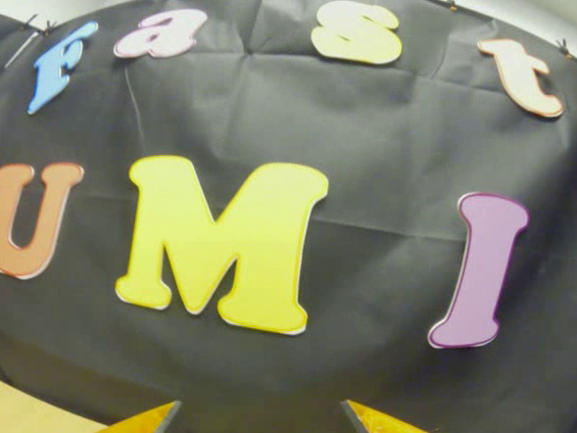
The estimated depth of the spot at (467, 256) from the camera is 18.6 in.
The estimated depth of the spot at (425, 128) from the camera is 20.8 in.
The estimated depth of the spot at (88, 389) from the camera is 18.2 in.
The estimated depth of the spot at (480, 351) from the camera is 17.7 in.
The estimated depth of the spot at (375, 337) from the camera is 18.1 in.
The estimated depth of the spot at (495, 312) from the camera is 17.9 in.
